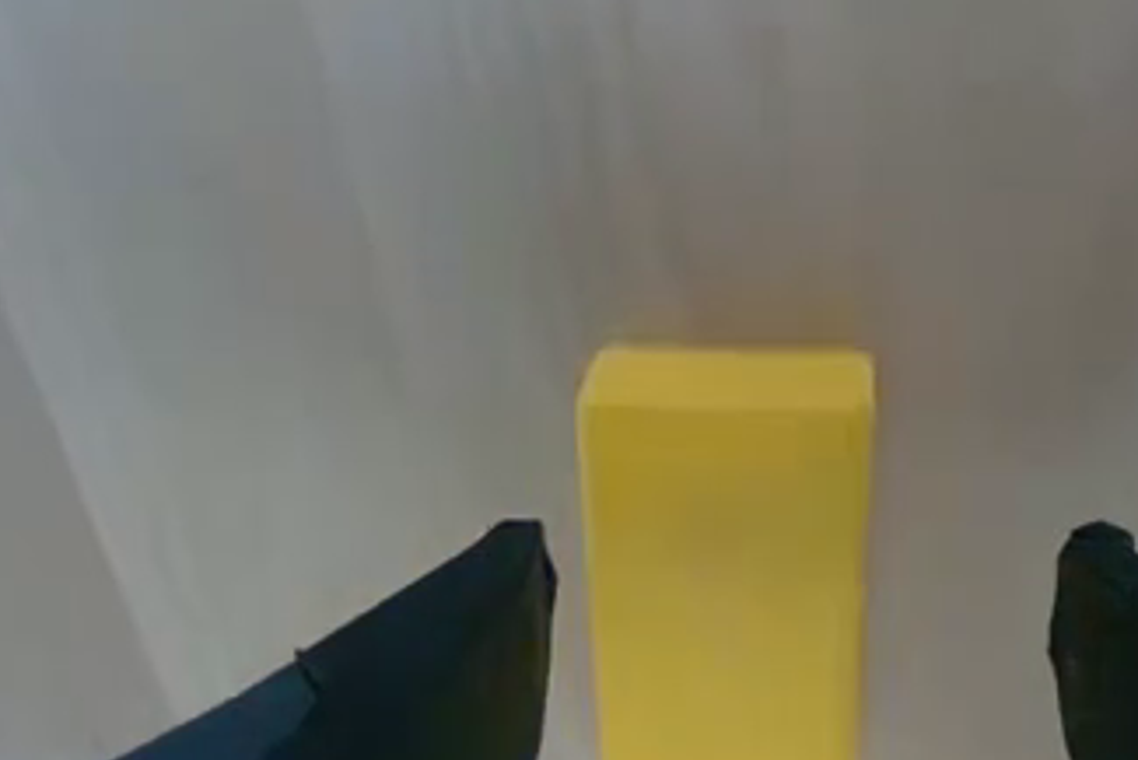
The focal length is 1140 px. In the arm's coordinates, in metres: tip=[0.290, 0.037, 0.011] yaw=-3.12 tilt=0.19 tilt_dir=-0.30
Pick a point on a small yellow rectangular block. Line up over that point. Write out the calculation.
Small yellow rectangular block: pixel (726, 597)
Spot straight below the gripper: (803, 574)
Error right in the image ≈ -0.008 m
Error up in the image ≈ -0.003 m
Image right, in the arm's axes = (cos(yaw), sin(yaw)) = (cos(-3.12), sin(-3.12)) = (-1.000, -0.022)
Image up, in the arm's axes = (-sin(yaw), cos(yaw)) = (0.022, -1.000)
Move = error right · image right + error up · image up = -0.008 · (-1.000, -0.022) + (-0.003) · (0.022, -1.000) = (0.008, 0.003) m
New position = tip + move = (0.290, 0.037) + (0.008, 0.003) = (0.298, 0.040) m
Distance to move = √(0.008² + 0.003²) = 0.009 m
Lined up to begin with (within 0.02 m)? 0.009 < 0.02, so yes
